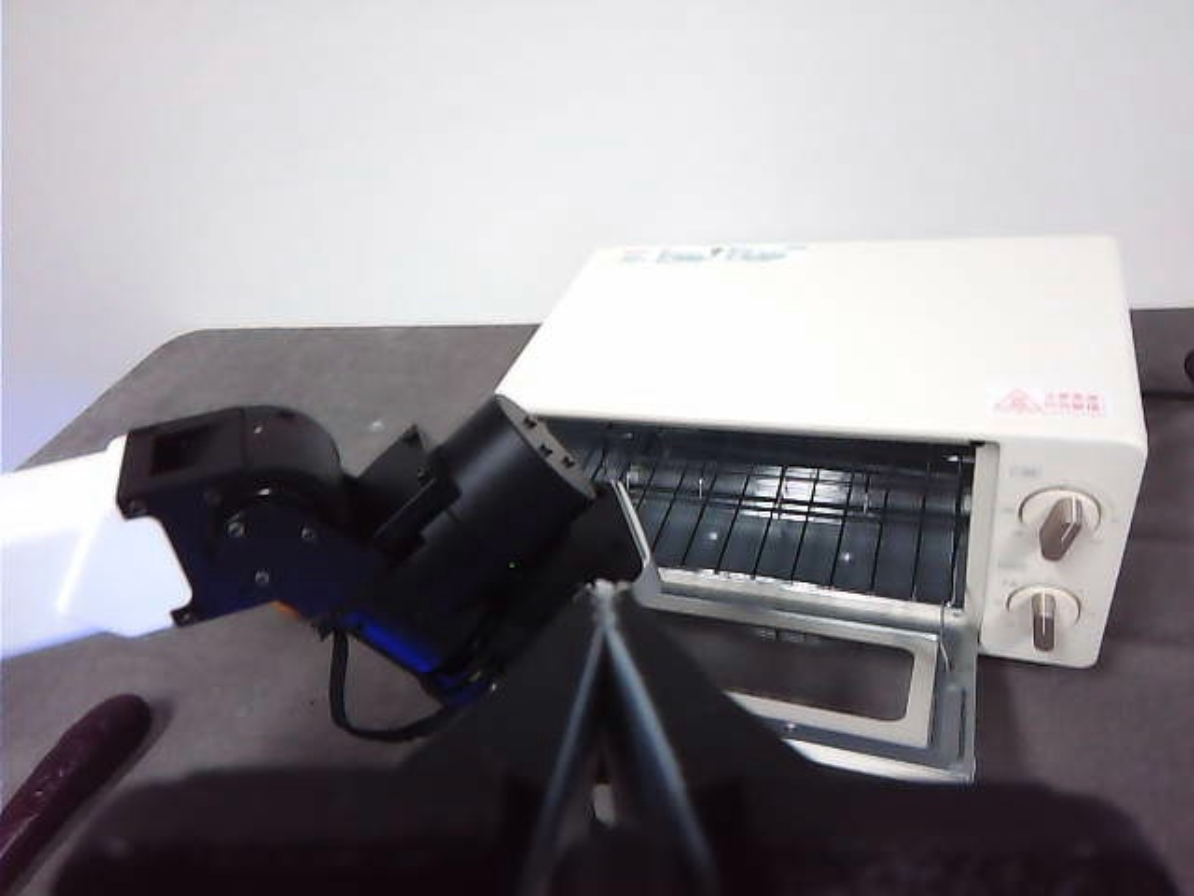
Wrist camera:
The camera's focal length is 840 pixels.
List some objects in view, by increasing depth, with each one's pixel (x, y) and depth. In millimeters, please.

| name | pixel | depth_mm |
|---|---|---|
| dark purple eggplant | [92, 751] | 590 |
| white toaster oven | [853, 475] | 650 |

